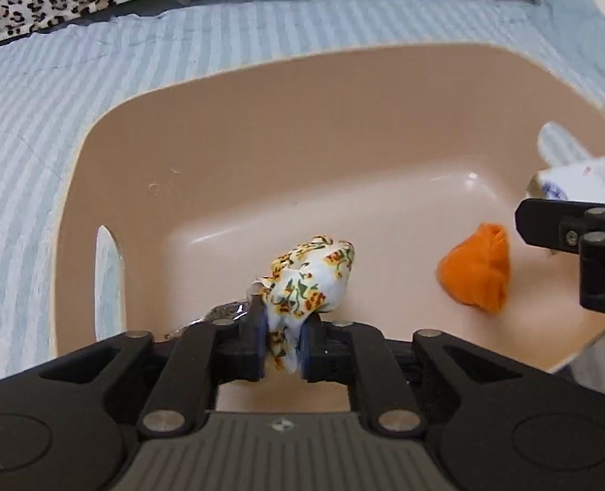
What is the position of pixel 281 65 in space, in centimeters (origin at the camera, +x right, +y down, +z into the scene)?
(-1.1, -10.2, 21.1)

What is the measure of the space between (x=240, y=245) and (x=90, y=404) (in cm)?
21.0

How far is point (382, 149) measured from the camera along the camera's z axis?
275 millimetres

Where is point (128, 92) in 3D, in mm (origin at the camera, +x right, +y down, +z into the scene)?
(-180, -157, 365)

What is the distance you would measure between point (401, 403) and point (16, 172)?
1.217 feet

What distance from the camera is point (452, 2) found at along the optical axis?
50.9 cm

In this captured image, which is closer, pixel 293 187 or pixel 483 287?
pixel 483 287

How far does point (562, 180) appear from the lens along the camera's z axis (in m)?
0.138

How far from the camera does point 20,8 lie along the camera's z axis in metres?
0.412

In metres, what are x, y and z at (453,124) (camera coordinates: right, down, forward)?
(0.114, -0.088, 0.276)

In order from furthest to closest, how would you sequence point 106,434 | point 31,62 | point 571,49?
point 571,49 → point 31,62 → point 106,434

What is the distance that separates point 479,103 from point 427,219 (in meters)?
0.095

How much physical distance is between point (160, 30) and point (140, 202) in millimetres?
333

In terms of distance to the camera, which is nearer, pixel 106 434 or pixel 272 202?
pixel 106 434

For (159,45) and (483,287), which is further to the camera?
(159,45)

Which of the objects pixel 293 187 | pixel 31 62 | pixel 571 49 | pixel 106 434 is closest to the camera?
pixel 106 434

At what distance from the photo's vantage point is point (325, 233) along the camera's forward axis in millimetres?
274

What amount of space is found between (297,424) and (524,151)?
0.272 metres

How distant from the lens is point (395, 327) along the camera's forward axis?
0.768 feet

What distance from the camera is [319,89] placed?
0.753 ft

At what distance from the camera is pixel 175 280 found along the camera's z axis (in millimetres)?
251

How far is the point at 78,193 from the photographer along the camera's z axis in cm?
15.9

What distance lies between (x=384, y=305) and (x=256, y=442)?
194mm
